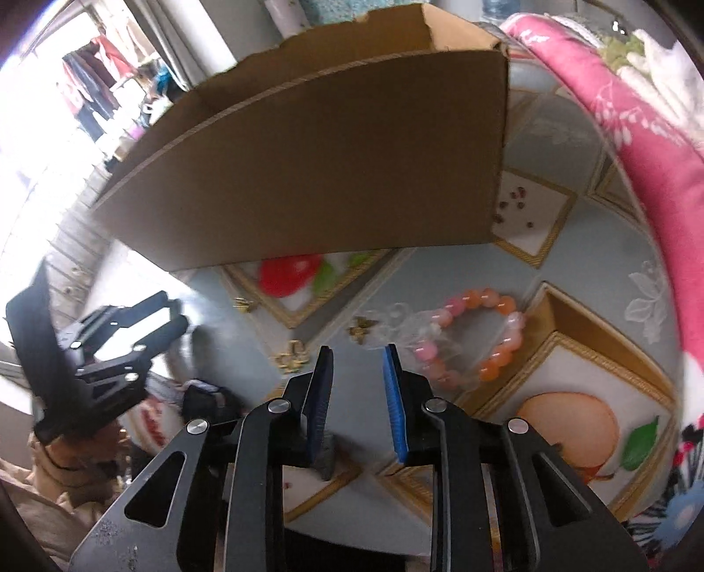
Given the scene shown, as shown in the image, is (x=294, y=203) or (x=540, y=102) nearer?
(x=294, y=203)

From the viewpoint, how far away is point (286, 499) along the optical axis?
116 mm

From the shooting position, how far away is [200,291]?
8.01 inches

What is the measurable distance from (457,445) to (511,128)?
231 millimetres

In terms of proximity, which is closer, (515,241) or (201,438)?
(201,438)

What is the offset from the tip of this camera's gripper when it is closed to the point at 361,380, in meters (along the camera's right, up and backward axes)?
(0.000, -0.011, -0.006)

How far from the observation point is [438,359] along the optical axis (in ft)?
0.41

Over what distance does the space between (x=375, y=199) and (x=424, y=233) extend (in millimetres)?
37

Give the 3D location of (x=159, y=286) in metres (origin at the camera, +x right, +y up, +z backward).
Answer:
(-0.214, 0.003, -0.232)

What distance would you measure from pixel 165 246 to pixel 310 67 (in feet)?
0.76

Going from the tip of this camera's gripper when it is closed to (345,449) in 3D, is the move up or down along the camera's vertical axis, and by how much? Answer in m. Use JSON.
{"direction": "down", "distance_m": 0.044}

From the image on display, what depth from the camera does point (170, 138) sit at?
0.693ft

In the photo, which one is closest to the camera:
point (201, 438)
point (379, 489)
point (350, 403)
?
point (201, 438)

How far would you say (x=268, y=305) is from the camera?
0.17 metres

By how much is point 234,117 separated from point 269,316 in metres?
0.12

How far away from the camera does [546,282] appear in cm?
11.9

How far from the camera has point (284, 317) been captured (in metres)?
0.17

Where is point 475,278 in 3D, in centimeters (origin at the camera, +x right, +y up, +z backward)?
(6.3, 0.6, -13.8)

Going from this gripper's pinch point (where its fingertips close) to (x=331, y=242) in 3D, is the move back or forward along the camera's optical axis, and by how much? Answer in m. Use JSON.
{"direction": "forward", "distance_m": 0.028}

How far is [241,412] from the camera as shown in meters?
0.14

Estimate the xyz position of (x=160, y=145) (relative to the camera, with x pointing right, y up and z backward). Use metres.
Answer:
(-0.215, 0.156, -0.201)

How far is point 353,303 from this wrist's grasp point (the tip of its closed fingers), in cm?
3.8

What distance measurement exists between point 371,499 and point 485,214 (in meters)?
0.15

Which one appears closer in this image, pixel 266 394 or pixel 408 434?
pixel 408 434

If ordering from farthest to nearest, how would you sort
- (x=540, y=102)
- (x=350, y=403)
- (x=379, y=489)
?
(x=540, y=102)
(x=350, y=403)
(x=379, y=489)

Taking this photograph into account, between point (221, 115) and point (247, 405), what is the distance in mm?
155

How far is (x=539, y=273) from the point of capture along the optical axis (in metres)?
0.12
